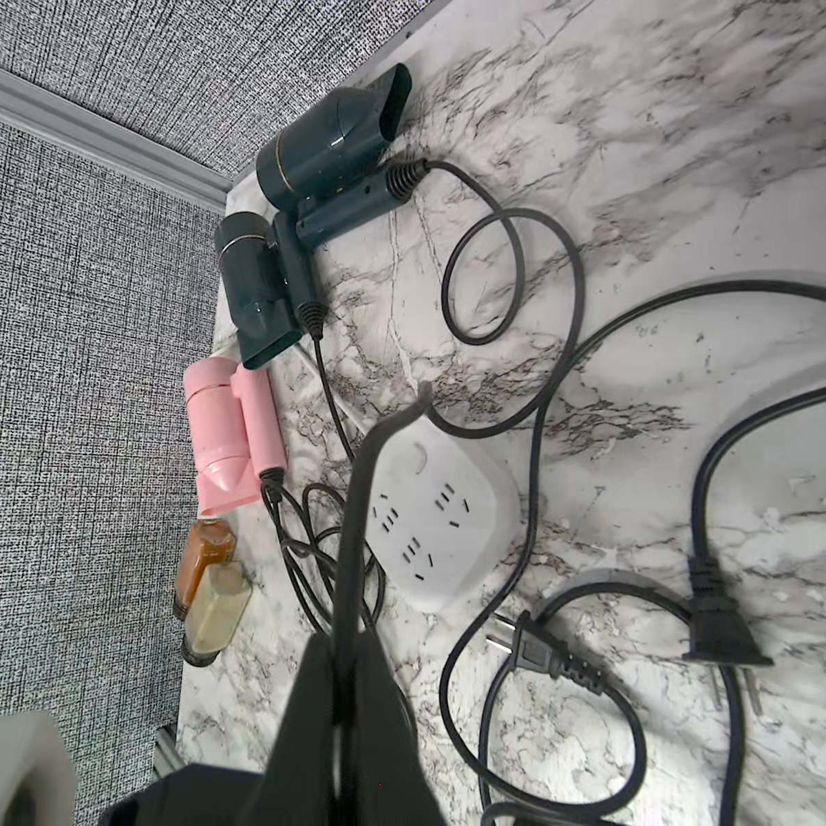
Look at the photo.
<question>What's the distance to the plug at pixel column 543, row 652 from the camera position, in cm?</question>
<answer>Roughly 24.3 cm from the viewpoint.</answer>
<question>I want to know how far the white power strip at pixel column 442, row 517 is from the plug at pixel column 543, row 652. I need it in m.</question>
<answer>Roughly 0.084 m in a straight line.</answer>
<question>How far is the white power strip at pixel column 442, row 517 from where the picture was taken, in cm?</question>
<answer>About 28.7 cm from the camera.</answer>
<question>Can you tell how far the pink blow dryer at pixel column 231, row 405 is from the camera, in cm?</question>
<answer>Roughly 49.8 cm from the viewpoint.</answer>
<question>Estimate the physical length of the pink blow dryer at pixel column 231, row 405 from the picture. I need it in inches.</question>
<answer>close to 6.2 in</answer>
